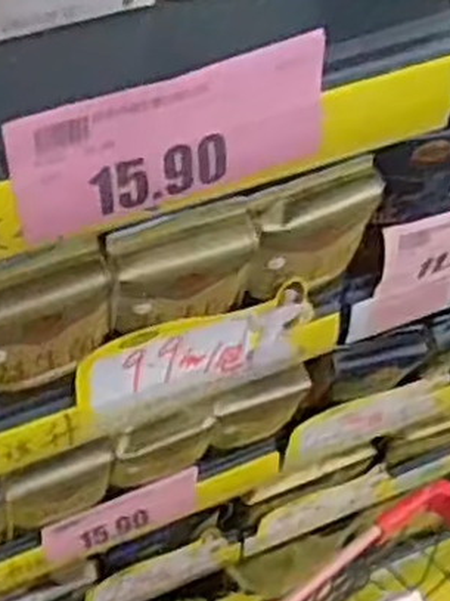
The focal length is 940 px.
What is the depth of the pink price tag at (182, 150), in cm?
41.9
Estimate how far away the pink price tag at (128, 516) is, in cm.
84.8
